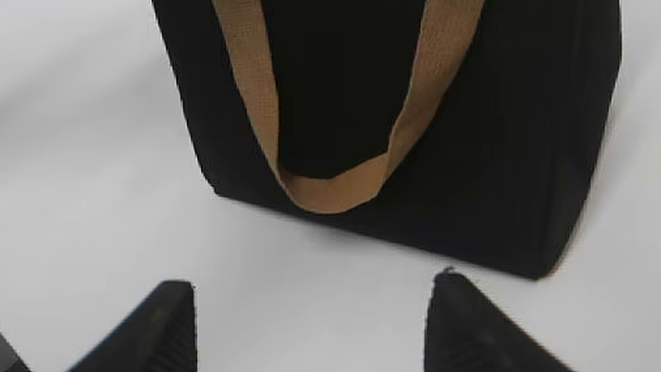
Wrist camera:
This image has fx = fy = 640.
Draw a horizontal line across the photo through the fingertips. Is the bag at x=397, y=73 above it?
yes
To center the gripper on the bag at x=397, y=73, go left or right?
right
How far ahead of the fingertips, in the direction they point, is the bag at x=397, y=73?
around 21.6 centimetres
